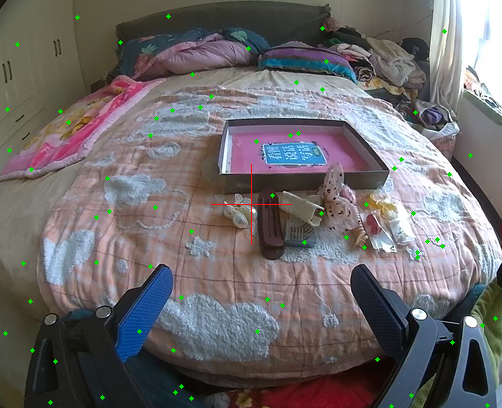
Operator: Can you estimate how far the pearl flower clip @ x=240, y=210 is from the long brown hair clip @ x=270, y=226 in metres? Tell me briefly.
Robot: Somewhere around 0.047 meters.
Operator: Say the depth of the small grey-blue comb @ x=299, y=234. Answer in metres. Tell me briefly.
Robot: Close to 0.286 meters.
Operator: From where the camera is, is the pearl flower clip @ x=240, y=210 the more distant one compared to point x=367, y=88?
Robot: no
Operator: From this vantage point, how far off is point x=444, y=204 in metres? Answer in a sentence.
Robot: Its depth is about 0.328 meters.
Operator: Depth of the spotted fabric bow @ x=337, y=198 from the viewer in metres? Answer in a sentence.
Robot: It's about 0.272 meters away.
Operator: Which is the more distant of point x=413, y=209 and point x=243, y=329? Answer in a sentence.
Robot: Point x=413, y=209, it's more distant.
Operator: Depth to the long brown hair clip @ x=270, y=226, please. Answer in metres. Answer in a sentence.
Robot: I'd say 0.298 meters.
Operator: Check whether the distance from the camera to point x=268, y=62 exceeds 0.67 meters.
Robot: yes
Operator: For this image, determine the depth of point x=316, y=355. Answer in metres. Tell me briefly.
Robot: 0.214 meters from the camera.
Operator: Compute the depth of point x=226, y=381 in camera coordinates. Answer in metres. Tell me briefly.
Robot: 0.251 meters or so.
